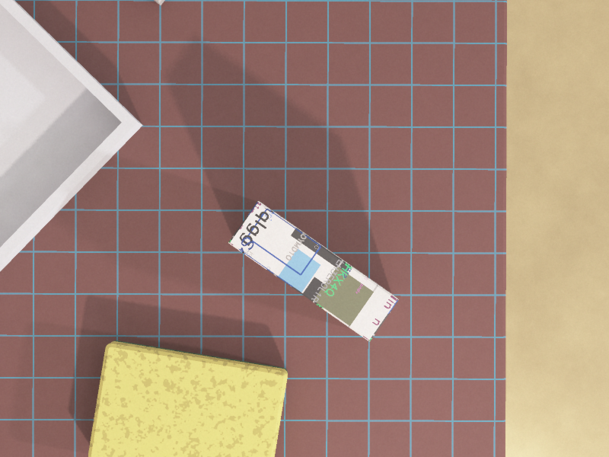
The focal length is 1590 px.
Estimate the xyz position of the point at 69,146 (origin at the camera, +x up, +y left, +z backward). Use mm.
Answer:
(47, 135, -911)

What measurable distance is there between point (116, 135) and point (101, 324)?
11.1cm

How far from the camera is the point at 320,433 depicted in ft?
3.000

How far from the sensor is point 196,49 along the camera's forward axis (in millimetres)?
914

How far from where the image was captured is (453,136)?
35.98 inches

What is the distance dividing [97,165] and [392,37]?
18.4 centimetres

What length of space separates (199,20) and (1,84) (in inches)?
4.70

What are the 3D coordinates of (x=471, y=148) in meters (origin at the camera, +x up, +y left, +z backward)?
(0.046, -0.096, -0.914)

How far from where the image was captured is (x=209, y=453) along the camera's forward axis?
88.9 cm

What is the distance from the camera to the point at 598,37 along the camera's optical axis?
5.128 ft

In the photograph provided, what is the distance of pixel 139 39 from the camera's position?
2.999ft

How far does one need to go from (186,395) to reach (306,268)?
4.33 inches

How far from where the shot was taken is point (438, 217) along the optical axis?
35.99 inches

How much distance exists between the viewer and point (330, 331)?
91.4cm

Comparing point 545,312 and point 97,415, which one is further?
point 545,312

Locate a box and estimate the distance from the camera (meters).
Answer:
[314, 270], 0.840 meters
